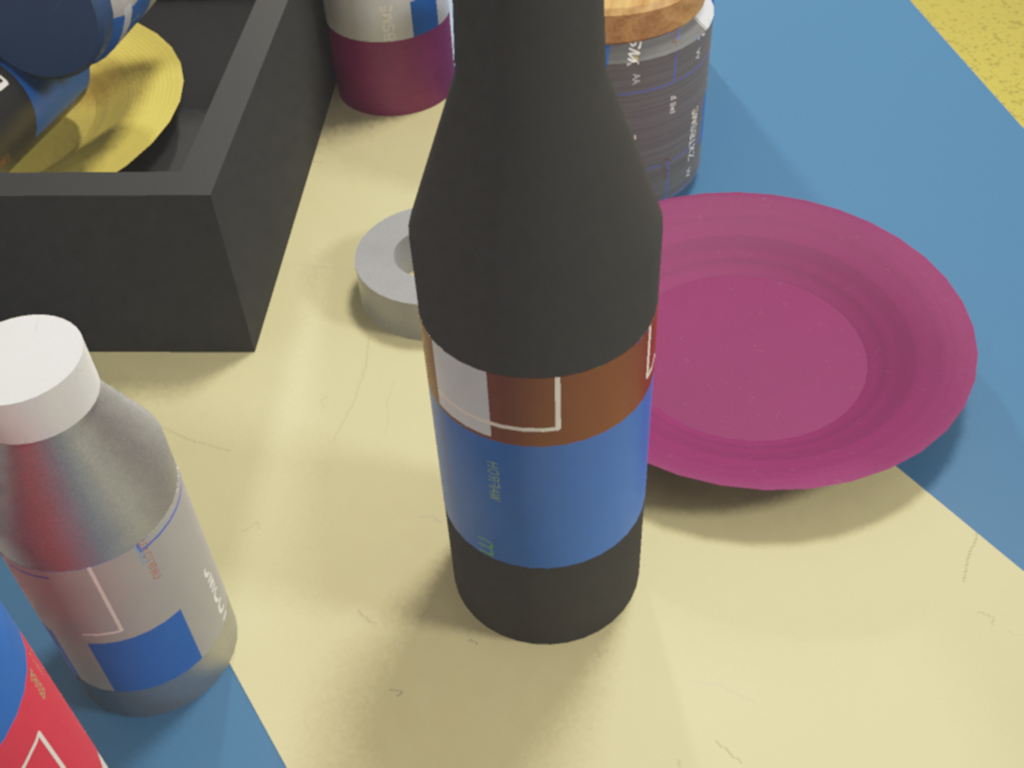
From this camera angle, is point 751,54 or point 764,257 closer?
point 764,257

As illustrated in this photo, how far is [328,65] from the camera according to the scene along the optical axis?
1.839ft

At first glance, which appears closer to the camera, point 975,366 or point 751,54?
point 975,366

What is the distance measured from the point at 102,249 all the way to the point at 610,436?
22.0cm

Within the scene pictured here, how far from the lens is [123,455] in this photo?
0.899ft

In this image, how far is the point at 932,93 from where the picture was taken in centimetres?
54.9

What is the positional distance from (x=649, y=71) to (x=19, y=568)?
288 mm

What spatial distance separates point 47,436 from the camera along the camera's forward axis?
10.19 inches

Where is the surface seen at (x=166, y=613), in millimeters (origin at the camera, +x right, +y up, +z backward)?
(-94, -62, -304)

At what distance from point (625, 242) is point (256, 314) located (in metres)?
0.231

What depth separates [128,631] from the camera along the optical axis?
0.984ft

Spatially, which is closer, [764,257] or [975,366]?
[975,366]

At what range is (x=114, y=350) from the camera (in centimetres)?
44.1

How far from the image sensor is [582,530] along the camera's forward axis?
30.4 cm

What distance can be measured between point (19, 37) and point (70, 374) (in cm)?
27.3

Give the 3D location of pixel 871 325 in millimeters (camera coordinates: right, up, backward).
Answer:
(136, 22, -425)

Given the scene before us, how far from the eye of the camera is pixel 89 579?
0.924 ft
